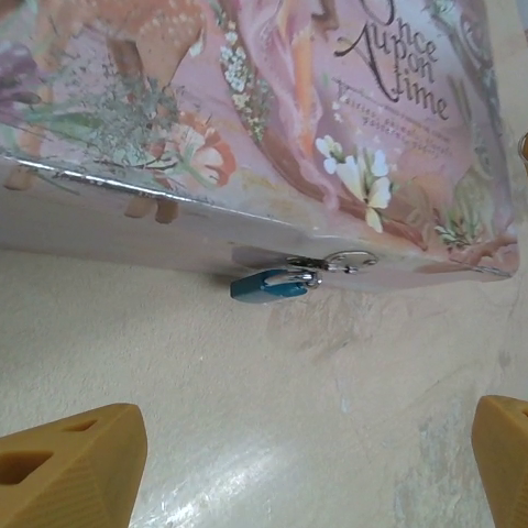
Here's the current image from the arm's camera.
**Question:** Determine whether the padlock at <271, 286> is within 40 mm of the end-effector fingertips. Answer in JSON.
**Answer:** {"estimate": false}

